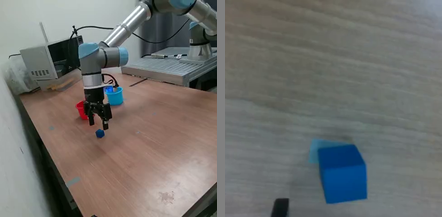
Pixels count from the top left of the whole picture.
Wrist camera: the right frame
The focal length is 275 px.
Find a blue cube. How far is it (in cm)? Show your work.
Pixel: (342, 174)
Opposite edges: (339, 143), (347, 201)
Size in the image = √((347 − 339)² + (201 − 143)²) = 59 px
Real size ≈ 3.7 cm
Depth = focal length × real size ÷ size in the image = 275 × 3.7 ÷ 59 = 17.2 cm
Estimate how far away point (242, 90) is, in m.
0.17
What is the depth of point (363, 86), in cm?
17.3
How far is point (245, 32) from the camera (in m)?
0.15
